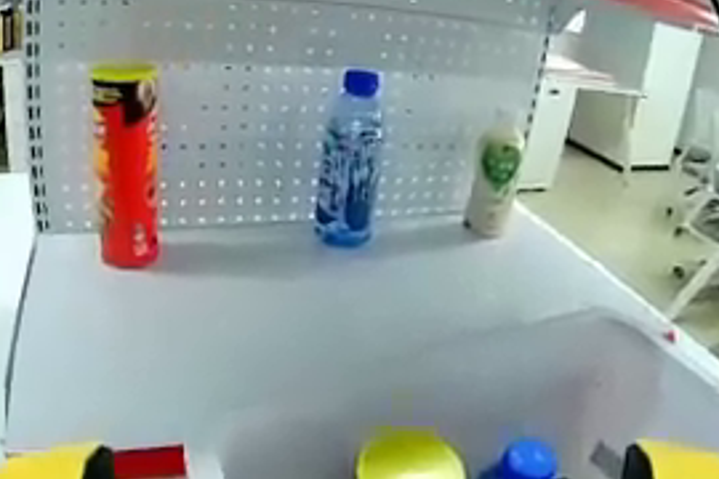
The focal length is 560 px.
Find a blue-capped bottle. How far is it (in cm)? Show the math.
Pixel: (352, 150)
Edges: (341, 246), (361, 69)
Size in pixels = sqrt((361 - 341)^2 + (246 - 69)^2) = 178 px
Physical size: about 21.0 cm
Depth = focal length * physical size / size in pixels = 560 * 21.0 / 178 = 66.1 cm
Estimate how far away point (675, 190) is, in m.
3.99
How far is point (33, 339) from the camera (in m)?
0.43
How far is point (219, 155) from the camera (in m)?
0.67
